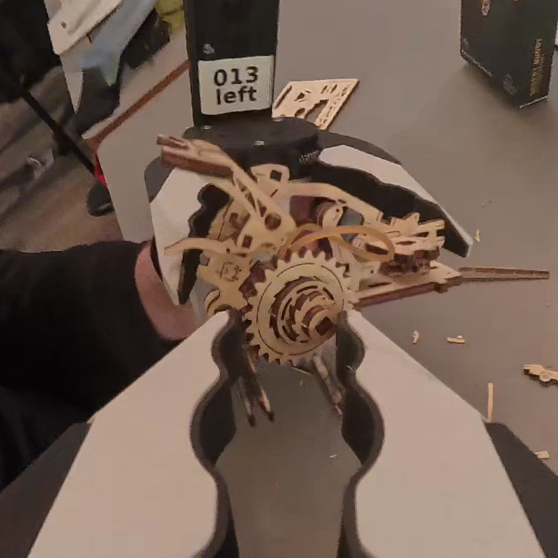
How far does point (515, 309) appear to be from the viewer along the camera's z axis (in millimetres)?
317

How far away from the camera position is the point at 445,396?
9.7 cm

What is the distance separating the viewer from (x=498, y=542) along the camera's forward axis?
67 mm

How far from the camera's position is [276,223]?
0.17m

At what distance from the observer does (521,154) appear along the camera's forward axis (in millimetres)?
388
